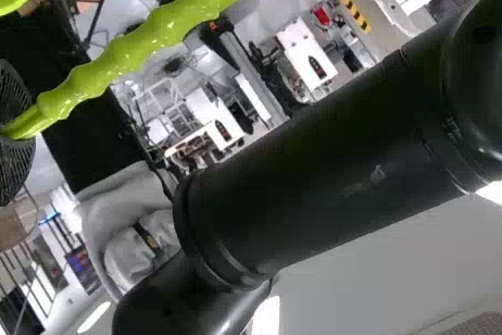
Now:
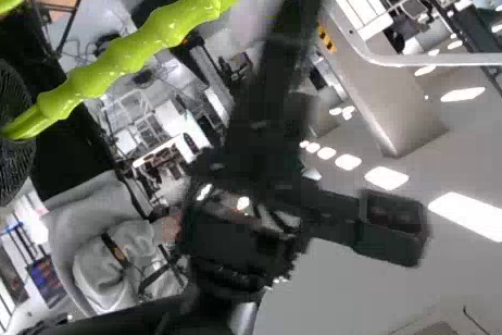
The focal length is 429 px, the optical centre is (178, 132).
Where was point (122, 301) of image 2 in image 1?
hidden
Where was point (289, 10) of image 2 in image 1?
moved
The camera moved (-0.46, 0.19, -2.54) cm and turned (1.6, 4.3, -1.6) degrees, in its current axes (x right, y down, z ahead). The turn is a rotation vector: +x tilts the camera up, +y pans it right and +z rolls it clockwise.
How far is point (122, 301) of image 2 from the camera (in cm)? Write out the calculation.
Match in image 1: hidden, so can't triangulate
Depth ≈ 157.9 cm
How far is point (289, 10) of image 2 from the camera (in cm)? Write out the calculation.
Match in image 1: it moved, so can't triangulate
Depth ≈ 25.6 cm
